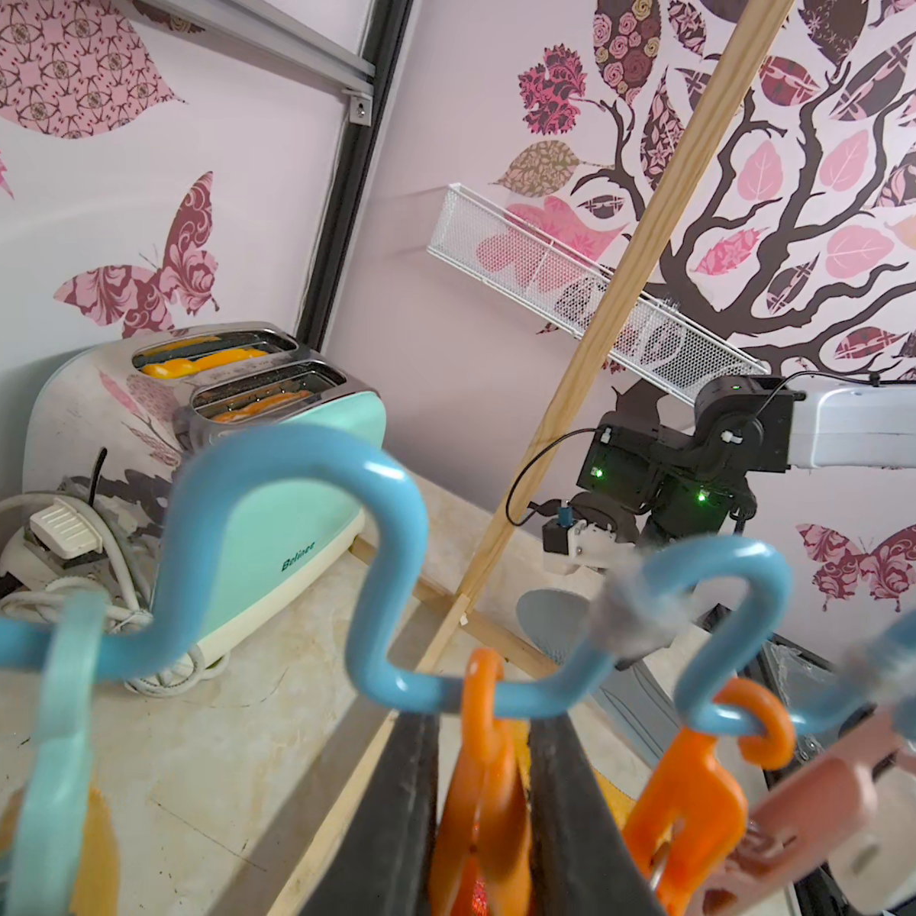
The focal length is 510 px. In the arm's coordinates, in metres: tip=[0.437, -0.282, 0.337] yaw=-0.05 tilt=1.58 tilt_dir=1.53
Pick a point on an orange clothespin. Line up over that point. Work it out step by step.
Orange clothespin: pixel (480, 792)
Going straight down, the gripper lands at: (474, 728)
Error right in the picture ≈ -0.003 m
Error up in the picture ≈ -0.017 m
Picture right, in the arm's axes = (cos(yaw), sin(yaw)) = (cos(-0.05), sin(-0.05)) = (0.999, -0.050)
Picture up, in the arm's axes = (-sin(yaw), cos(yaw)) = (0.050, 0.999)
Move = error right * picture right + error up * picture up = -0.003 * (0.999, -0.050) + (-0.017) * (0.050, 0.999) = (-0.004, -0.017) m
Target = tip + move = (0.437, -0.282) + (-0.004, -0.017) = (0.433, -0.299) m
Length of the move = sqrt((-0.004)^2 + (-0.017)^2) = 0.017 m
Already lined up (within 0.02 m)? 0.017 < 0.02, so yes
